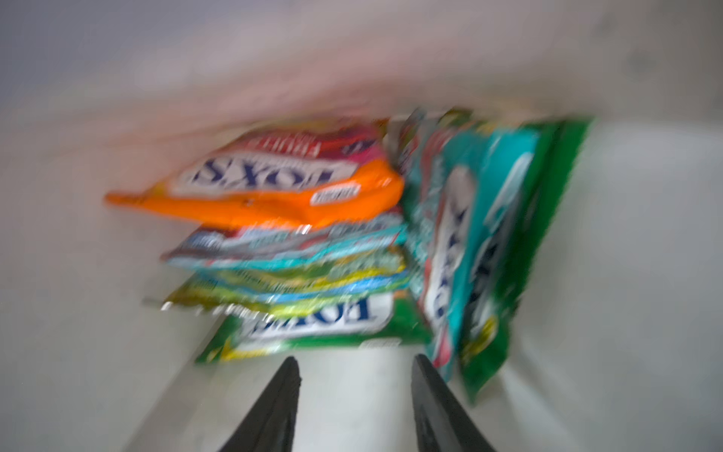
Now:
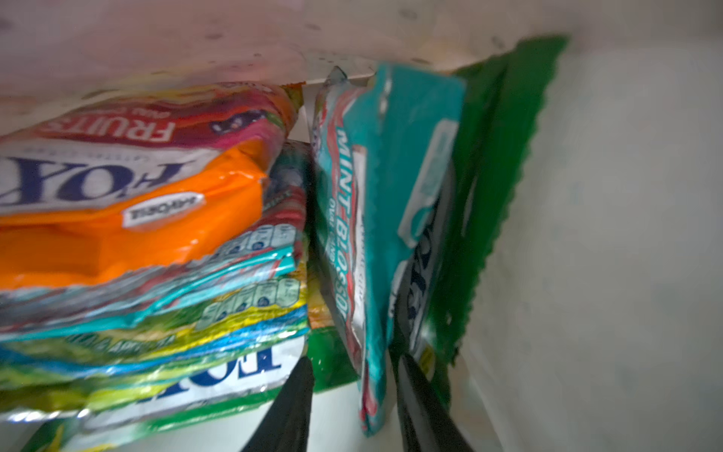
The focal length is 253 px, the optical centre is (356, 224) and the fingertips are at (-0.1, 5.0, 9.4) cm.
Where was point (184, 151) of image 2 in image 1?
[330, 162]
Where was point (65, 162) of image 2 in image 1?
[265, 164]
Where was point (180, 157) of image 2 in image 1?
[329, 165]
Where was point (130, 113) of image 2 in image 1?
[294, 136]
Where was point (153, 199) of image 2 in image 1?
[329, 189]
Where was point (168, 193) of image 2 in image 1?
[338, 186]
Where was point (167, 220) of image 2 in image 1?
[335, 203]
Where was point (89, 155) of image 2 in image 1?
[276, 161]
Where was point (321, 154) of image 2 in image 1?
[412, 171]
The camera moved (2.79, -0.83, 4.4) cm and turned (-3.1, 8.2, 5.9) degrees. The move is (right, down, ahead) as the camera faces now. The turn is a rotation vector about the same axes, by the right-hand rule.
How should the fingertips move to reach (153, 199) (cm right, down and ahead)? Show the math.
In image 1: (329, 189)
Lens distortion: small
Corrected for the turn = (329, 189) rotated by (3.1, -8.2, -5.9) degrees = (287, 179)
Parallax in x = 287 - 153 = 134 px
Pixels from centre = 287 - 356 = -69 px
Depth = (focal length * move right - pixels from centre * move ahead) / parallax = (253 * 2.79 - (-69) * 4.4) / 134 = (705.87 - (-303.6)) / 134 = 1009.47 / 134 = 7.5 cm
Right of the camera = (x - centre x) * depth / focal length = (153 - 356) * 7.5 / 253 = -6.0 cm
Down from the camera = (y - centre y) * depth / focal length = (199 - 224) * 7.5 / 253 = -0.7 cm
Offset = (right, down, depth) - fingertips = (-6.0, -0.7, 7.5) - (-0.1, 5.0, 9.4) = (-5.9, -5.7, -1.9) cm
Is that point where the fingertips would close? no
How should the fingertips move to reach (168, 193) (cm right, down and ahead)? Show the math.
In image 1: (338, 186)
Lens distortion: small
Corrected for the turn = (338, 186) rotated by (3.1, -8.2, -5.9) degrees = (296, 175)
Parallax in x = 296 - 168 = 128 px
Pixels from centre = 296 - 356 = -60 px
Depth = (focal length * move right - pixels from centre * move ahead) / parallax = (253 * 2.79 - (-60) * 4.4) / 128 = (705.87 - (-264)) / 128 = 969.87 / 128 = 7.6 cm
Right of the camera = (x - centre x) * depth / focal length = (168 - 356) * 7.6 / 253 = -5.6 cm
Down from the camera = (y - centre y) * depth / focal length = (193 - 224) * 7.6 / 253 = -0.9 cm
Offset = (right, down, depth) - fingertips = (-5.6, -0.9, 7.6) - (-0.1, 5.0, 9.4) = (-5.5, -5.9, -1.8) cm
Is that point where the fingertips would close? no
